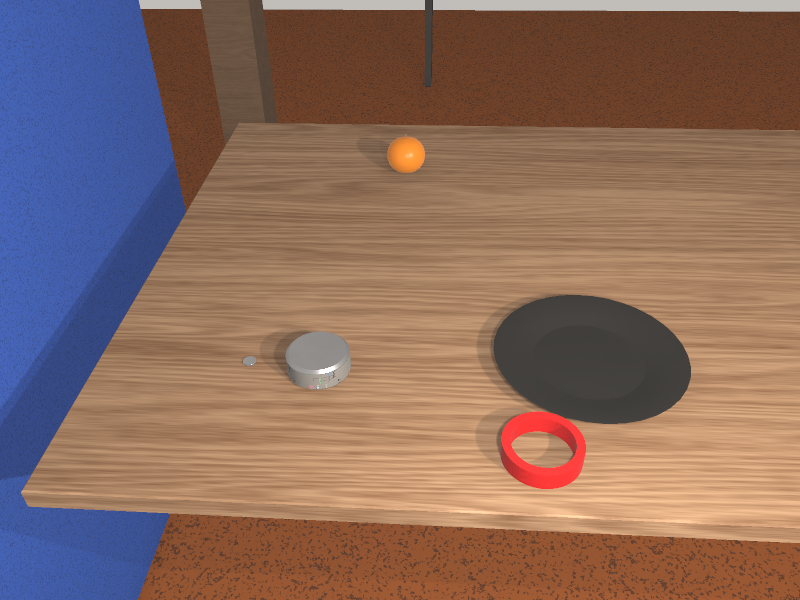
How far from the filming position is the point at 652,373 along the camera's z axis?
94.8 centimetres

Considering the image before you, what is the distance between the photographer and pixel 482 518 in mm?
793

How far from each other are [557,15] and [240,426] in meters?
4.739

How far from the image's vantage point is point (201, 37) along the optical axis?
15.320 ft

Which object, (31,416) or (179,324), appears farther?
(31,416)

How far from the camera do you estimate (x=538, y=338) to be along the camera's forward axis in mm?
1011

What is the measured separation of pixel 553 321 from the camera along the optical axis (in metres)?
1.035

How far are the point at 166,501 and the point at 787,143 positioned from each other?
4.559ft

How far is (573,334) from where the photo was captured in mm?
1017

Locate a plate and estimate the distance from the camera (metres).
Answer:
[592,359], 0.975 metres

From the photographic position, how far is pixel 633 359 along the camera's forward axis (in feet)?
3.196

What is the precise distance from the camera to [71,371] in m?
1.261

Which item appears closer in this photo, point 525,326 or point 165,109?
point 525,326

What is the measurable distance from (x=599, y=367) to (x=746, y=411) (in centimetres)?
18.5

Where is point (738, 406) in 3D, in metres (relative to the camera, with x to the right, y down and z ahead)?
(0.427, 0.134, 0.908)

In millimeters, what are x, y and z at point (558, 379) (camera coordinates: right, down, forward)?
(208, 104, 945)

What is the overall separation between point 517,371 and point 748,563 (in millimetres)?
1045
